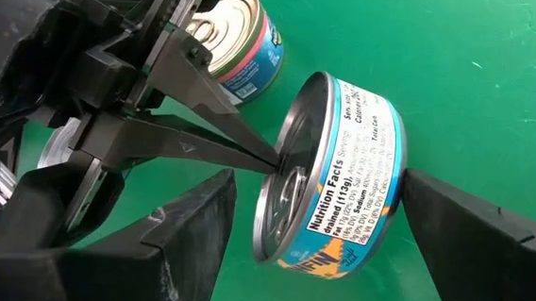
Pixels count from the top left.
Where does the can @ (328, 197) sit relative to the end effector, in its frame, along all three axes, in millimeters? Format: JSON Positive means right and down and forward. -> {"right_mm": 0, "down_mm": 2, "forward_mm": -6}
